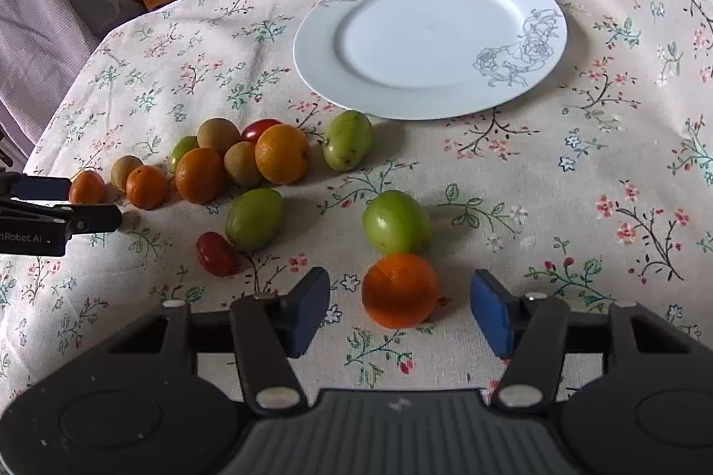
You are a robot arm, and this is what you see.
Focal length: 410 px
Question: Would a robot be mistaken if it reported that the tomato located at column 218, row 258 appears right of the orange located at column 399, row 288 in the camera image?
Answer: Yes

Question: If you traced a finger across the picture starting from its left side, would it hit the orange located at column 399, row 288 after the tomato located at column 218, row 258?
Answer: Yes

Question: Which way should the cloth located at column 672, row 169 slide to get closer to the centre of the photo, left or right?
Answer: Left

